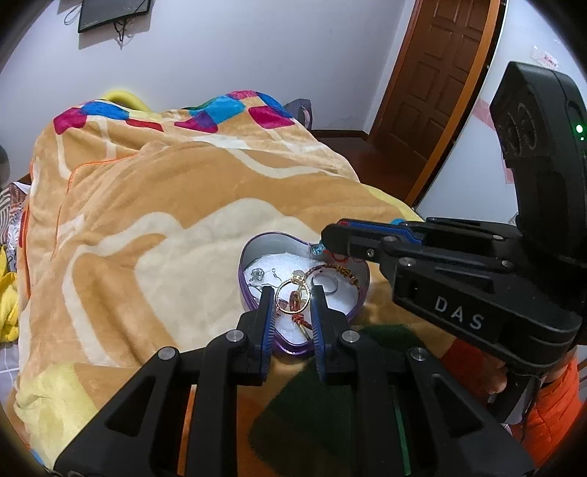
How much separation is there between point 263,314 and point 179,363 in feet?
0.14

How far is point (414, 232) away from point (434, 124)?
1.80 metres

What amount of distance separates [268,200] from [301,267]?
9.6cm

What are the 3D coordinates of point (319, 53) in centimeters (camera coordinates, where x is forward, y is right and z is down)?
(117.2, 17.7, -126.4)

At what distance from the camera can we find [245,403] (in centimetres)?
11.4

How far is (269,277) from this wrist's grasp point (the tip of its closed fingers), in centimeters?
4.4

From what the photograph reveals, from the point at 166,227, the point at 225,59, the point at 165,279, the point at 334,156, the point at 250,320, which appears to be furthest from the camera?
the point at 225,59

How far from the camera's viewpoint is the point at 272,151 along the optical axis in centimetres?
49.3

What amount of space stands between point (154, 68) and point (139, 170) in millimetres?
1135

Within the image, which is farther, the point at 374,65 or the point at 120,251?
the point at 374,65

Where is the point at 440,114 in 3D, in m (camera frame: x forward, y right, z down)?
(1.254, 1.110, -0.924)

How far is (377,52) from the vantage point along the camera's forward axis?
1.32 metres

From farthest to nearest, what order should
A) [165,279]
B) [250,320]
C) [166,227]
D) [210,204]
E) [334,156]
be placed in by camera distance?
[334,156] > [210,204] > [166,227] > [165,279] > [250,320]

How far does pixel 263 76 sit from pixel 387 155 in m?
1.29

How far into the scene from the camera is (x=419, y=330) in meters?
0.15

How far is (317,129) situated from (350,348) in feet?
6.29

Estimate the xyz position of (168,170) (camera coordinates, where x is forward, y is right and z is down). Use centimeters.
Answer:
(21.9, -14.1, -7.5)

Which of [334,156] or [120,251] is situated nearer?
[120,251]

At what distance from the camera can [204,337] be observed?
0.14 m

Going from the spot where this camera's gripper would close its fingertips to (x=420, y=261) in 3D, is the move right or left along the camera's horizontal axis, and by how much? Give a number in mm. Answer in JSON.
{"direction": "right", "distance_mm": 49}

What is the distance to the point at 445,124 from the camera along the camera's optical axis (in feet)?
4.13

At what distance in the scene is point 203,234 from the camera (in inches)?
7.94

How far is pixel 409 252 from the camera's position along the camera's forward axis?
3.46 inches

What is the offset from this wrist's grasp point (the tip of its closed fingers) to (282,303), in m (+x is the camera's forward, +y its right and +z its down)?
(0.019, -0.008, 0.011)

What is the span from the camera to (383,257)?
10.1cm

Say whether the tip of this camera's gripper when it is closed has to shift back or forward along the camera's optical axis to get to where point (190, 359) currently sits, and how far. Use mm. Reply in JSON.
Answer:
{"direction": "back", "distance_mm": 63}

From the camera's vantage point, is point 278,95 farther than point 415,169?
No
